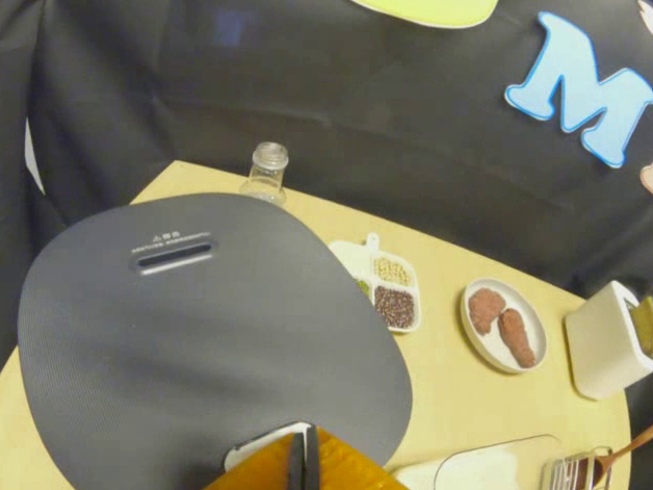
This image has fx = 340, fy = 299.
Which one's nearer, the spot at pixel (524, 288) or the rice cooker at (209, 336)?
The rice cooker at (209, 336)

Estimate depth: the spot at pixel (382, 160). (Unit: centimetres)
63.9 centimetres

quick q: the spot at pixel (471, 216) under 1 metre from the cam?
Yes

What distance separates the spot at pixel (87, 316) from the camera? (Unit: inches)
5.7 inches

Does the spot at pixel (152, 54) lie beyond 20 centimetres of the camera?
Yes

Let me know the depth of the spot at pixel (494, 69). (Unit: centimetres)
47.1 centimetres

